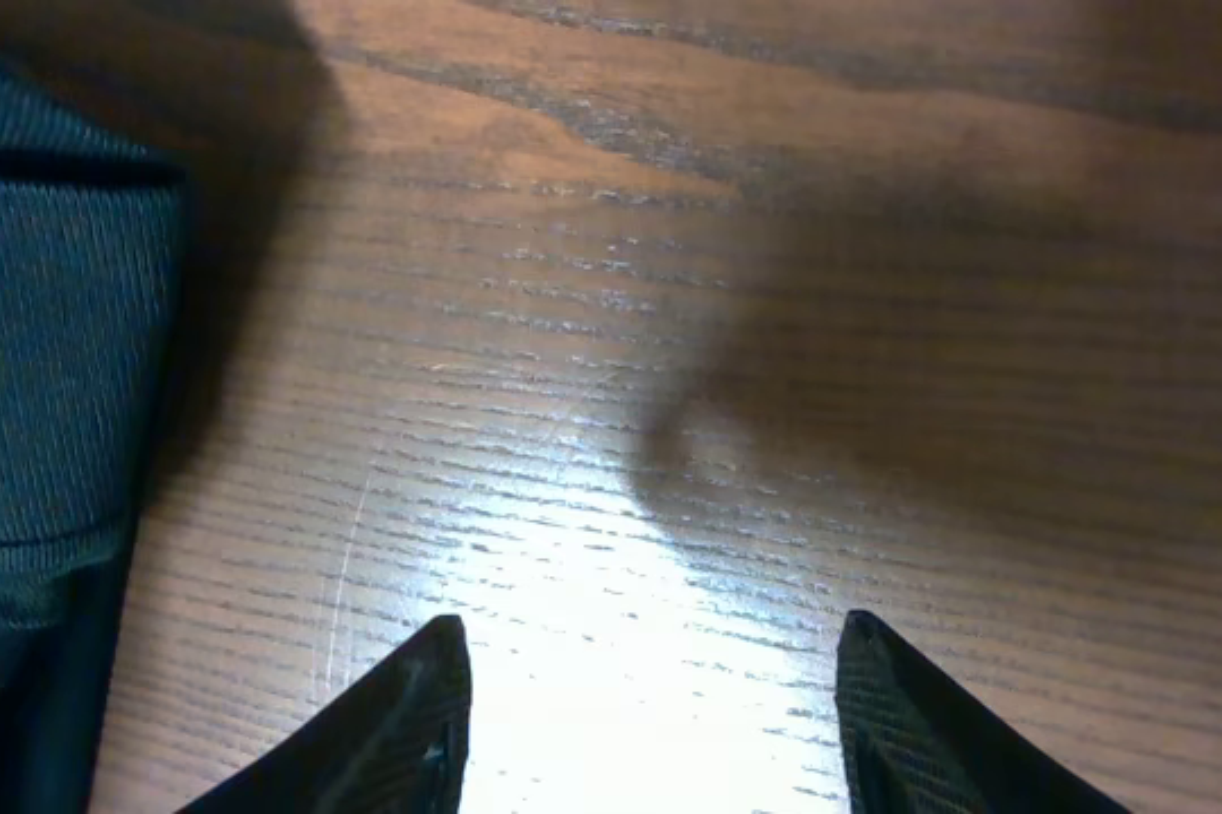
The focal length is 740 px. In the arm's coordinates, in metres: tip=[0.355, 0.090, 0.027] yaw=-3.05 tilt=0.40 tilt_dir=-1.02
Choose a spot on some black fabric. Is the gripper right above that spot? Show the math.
Black fabric: at (55, 195)
Going straight down, the gripper lands at: (689, 583)
Gap right in the picture ≈ -0.098 m
Gap up in the picture ≈ 0.066 m
Picture right, in the arm's axes = (cos(yaw), sin(yaw)) = (cos(-3.05), sin(-3.05)) = (-0.996, -0.091)
Picture up, in the arm's axes = (-sin(yaw), cos(yaw)) = (0.091, -0.996)
Move = gap right × picture right + gap up × picture up = -0.098 × (-0.996, -0.091) + 0.066 × (0.091, -0.996) = (0.104, -0.057) m
New position = tip + move = (0.355, 0.090) + (0.104, -0.057) = (0.459, 0.033) m
Length of the move = √(0.104² + (-0.057)²) = 0.119 m
Lined up (within 0.02 m)? 0.119 ≥ 0.02, so no
